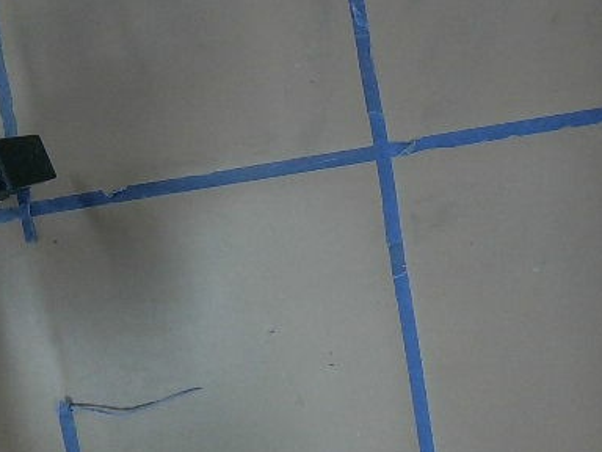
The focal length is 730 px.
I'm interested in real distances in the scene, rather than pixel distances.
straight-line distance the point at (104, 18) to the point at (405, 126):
8.4 inches.
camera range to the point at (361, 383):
19.8 inches.
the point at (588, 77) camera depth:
18.4 inches.
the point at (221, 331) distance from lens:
20.0 inches.
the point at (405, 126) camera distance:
19.0 inches.
